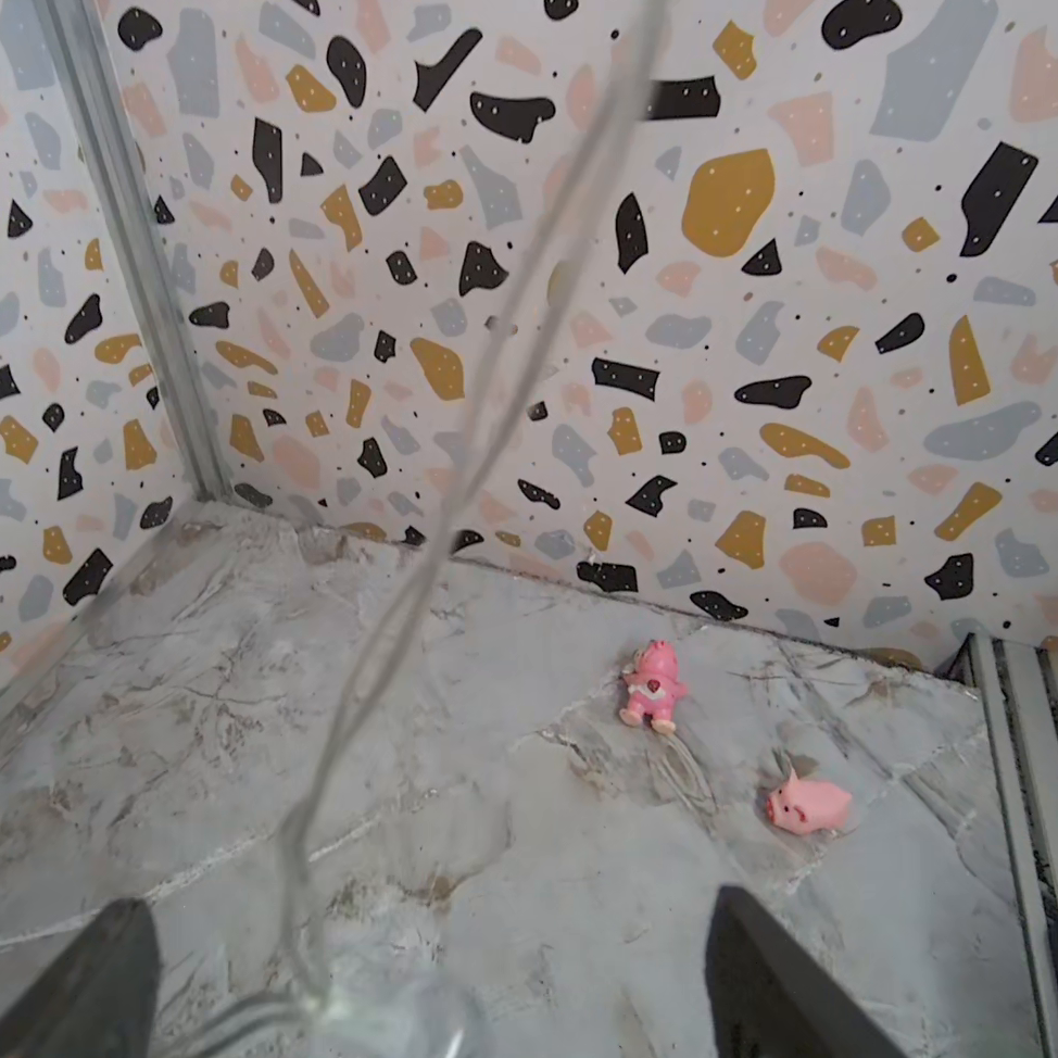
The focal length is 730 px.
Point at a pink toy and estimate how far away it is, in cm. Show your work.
Location: (654, 681)
Edges: (648, 720), (666, 642)
Apparent span = √((666 − 648)² + (720 − 642)²) = 80 px
True span ≈ 5.6 cm
Distance = focal length × true span / apparent span = 730 × 5.6 / 80 = 51.1 cm
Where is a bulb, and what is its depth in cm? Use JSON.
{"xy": [415, 1024], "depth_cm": 40.9}
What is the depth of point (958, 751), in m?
0.51
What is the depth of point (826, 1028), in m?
0.07
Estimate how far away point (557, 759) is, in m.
0.52
